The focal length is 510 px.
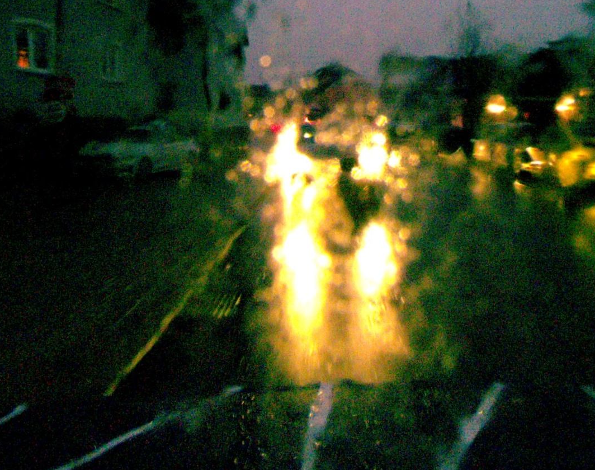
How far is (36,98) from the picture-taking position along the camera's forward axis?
12160 mm

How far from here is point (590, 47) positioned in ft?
121

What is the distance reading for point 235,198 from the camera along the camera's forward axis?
11.6 meters

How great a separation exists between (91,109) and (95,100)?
1.01ft

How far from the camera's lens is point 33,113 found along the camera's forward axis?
39.9 ft

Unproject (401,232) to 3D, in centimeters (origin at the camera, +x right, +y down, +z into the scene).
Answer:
(160, -5, 783)

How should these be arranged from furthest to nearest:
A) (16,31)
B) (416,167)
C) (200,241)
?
(416,167)
(16,31)
(200,241)

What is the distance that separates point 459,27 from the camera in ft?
67.7

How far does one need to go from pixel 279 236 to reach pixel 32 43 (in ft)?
28.4

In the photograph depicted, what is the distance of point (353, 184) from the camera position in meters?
10.5

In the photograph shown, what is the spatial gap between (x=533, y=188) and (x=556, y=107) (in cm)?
1944

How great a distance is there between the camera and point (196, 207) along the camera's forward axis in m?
10.4

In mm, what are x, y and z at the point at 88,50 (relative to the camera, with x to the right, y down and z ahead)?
(-5856, -5120, 13864)

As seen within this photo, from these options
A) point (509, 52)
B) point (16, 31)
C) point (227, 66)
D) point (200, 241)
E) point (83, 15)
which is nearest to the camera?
point (200, 241)

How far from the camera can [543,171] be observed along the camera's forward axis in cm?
1227

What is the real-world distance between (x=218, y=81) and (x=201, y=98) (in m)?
1.72

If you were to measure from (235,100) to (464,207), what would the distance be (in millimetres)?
20432

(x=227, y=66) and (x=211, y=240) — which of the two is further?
(x=227, y=66)

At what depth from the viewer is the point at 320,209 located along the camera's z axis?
1051 cm

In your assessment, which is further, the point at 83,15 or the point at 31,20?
the point at 83,15

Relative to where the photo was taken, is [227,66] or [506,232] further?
[227,66]

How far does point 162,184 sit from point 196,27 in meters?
12.0

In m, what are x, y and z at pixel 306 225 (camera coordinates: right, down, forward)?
(0.17, -0.19, 8.74)
